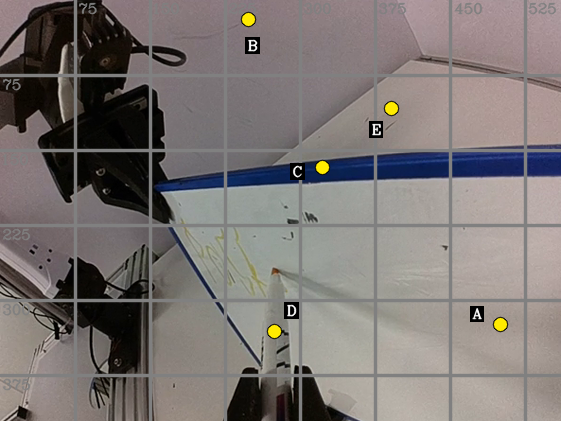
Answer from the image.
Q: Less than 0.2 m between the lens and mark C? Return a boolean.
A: True
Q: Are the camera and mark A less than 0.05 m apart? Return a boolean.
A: False
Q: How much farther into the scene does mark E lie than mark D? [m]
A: It's 0.414 m farther away.
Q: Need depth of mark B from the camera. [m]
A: Estimated at 0.516 m.
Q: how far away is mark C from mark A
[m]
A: Just about 0.078 m.
